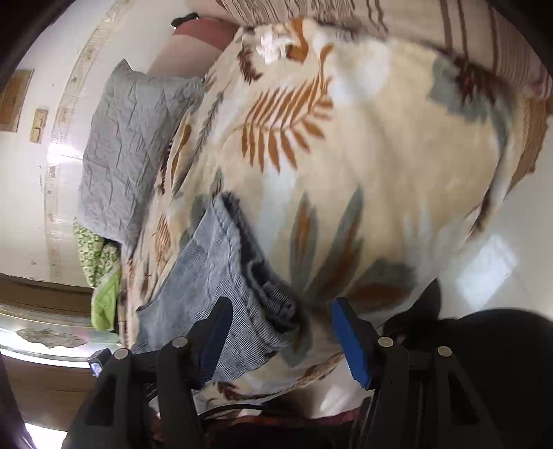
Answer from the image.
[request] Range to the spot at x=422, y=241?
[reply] 11.8 centimetres
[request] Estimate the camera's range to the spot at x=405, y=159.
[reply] 11.6 centimetres
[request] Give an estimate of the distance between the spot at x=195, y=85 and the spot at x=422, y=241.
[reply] 62.0 centimetres
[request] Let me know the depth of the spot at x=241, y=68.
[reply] 29.8 centimetres
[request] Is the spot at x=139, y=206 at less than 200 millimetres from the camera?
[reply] no
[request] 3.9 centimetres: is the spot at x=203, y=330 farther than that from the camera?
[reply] yes
